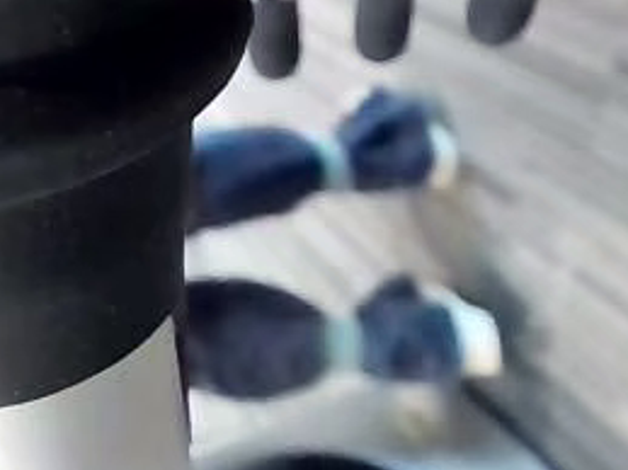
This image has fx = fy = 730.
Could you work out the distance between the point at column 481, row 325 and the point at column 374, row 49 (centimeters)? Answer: roughly 81.3cm
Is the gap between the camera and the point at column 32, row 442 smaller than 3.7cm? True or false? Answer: false
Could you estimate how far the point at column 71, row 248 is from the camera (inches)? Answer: roughly 2.5in
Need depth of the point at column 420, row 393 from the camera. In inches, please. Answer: roughly 42.6in
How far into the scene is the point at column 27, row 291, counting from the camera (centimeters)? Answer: roughly 6.3cm
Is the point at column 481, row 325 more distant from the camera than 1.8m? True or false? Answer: false
